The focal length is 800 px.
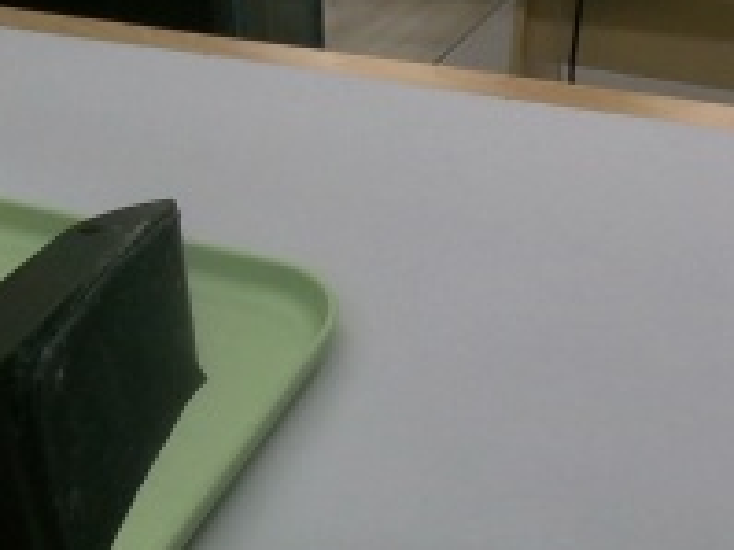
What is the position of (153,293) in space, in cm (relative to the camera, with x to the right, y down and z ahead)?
(-2.4, 0.2, 9.7)

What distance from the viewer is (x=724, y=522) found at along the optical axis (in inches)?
8.32

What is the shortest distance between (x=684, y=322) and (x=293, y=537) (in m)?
0.161

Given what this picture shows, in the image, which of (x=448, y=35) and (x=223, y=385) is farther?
(x=448, y=35)

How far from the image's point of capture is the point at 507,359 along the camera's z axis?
27.2 centimetres

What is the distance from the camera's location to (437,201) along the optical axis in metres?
0.367

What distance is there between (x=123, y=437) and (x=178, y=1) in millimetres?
1647

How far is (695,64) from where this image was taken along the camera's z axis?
1545 millimetres

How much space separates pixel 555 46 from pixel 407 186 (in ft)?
4.473

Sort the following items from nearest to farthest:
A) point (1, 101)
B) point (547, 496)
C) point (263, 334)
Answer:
1. point (547, 496)
2. point (263, 334)
3. point (1, 101)

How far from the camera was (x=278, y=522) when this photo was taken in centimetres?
22.1

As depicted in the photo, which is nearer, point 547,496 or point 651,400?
point 547,496

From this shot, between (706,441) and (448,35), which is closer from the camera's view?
(706,441)

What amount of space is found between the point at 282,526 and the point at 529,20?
5.086 feet

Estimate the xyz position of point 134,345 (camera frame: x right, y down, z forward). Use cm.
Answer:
(-2.5, 0.8, 9.3)

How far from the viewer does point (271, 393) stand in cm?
24.4

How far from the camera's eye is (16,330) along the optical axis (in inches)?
3.03

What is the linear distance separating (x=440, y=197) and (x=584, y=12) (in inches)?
53.46

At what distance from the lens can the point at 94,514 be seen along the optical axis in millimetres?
84

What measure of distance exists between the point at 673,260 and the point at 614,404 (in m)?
0.096

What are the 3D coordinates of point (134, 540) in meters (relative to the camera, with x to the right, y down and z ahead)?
(-0.057, 0.067, 0.210)

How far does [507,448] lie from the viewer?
239 millimetres

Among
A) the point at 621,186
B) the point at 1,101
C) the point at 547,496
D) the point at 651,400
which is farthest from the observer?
the point at 1,101
